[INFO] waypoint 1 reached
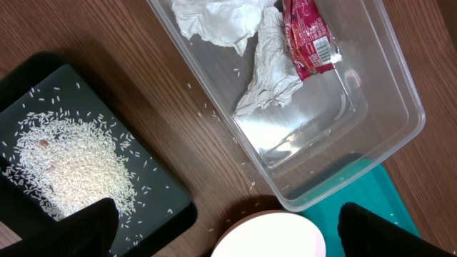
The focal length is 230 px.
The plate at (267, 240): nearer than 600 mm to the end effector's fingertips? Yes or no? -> Yes.
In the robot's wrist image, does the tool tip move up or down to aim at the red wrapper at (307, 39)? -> Up.
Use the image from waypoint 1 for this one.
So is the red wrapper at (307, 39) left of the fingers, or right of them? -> Right.
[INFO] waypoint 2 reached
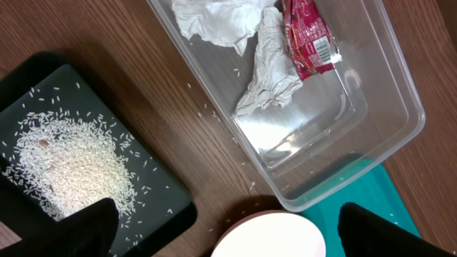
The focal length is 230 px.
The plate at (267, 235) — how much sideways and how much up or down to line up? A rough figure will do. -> 62 mm to the right, then 241 mm down.
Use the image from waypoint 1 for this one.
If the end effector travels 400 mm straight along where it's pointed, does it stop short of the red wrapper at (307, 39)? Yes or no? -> No.
